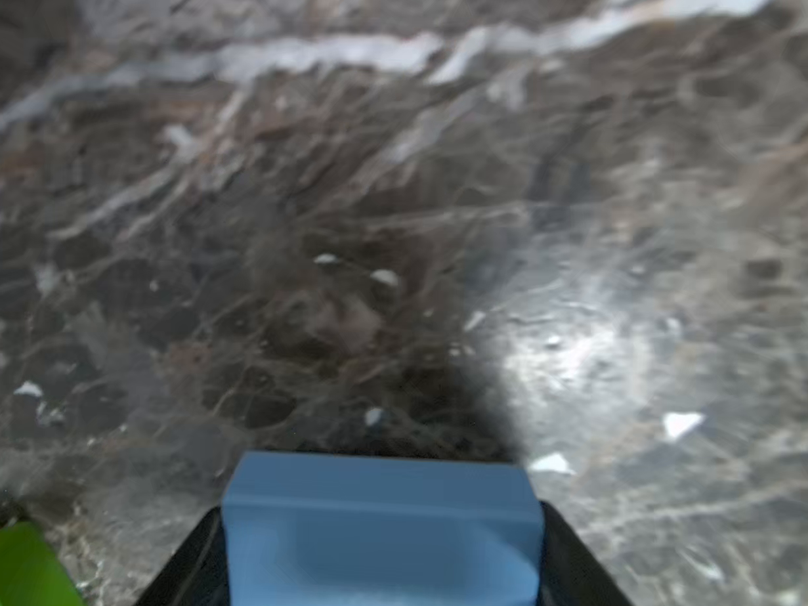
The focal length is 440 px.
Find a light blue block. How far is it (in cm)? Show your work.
Location: (378, 545)
Opposite edges: (226, 536), (540, 555)
Span in pixels = sqrt((540 - 226)^2 + (555 - 536)^2) = 315 px
Physical span: about 5.6 cm
Distance = focal length * physical span / span in pixels = 440 * 5.6 / 315 = 7.8 cm
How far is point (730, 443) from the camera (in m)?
0.10
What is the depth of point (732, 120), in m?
0.08
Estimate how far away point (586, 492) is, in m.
0.10
